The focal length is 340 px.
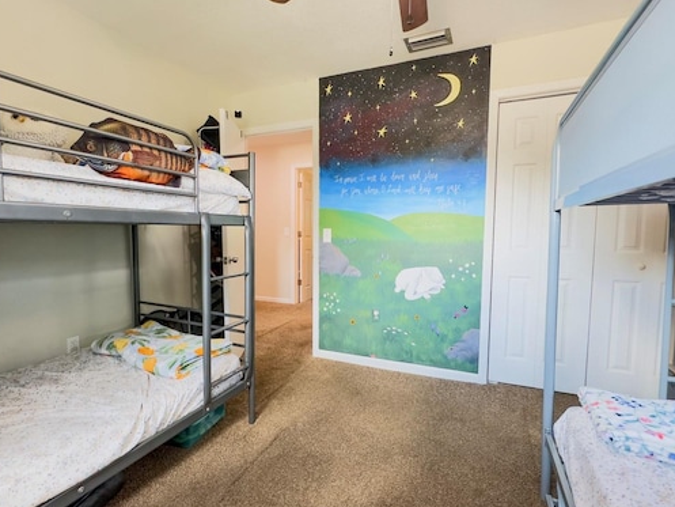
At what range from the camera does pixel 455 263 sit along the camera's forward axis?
8.71ft

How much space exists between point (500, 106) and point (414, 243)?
1.16m

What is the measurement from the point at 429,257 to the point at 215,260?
180cm

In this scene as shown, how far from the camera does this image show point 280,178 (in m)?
5.21

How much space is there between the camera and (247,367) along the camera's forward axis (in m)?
2.02

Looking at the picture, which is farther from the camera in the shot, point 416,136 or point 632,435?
point 416,136

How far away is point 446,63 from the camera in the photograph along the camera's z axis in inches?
101

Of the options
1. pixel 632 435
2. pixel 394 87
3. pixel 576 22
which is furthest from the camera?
pixel 394 87

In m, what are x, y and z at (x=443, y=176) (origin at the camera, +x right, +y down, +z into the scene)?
(0.80, -0.59, 2.65)

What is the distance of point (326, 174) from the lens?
9.87ft

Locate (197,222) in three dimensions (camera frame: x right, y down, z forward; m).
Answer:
(-0.72, -0.16, 1.73)

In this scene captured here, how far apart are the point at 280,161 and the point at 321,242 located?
2572 mm

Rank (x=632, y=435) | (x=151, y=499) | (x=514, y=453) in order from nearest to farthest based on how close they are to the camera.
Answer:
(x=632, y=435), (x=151, y=499), (x=514, y=453)

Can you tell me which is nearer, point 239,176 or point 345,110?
point 239,176

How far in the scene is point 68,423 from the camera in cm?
126

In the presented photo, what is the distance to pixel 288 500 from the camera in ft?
4.79

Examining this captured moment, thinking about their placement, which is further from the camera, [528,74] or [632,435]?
[528,74]

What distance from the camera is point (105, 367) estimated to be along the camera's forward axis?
181 cm

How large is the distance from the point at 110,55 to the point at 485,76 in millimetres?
2580

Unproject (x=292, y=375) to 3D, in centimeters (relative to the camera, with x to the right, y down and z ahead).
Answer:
(-37, 100, 276)

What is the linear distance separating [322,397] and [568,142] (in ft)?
6.73

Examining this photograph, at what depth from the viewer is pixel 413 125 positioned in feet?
8.85

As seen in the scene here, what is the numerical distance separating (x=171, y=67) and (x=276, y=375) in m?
2.59
